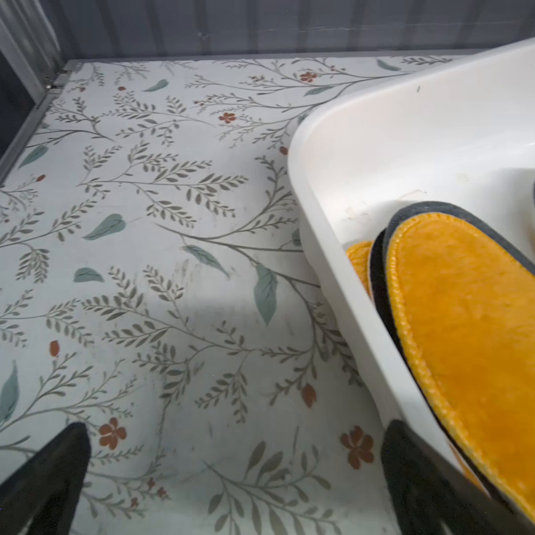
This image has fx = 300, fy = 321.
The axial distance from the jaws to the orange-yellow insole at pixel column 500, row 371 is 3.4 cm.
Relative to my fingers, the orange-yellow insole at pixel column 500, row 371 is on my right.
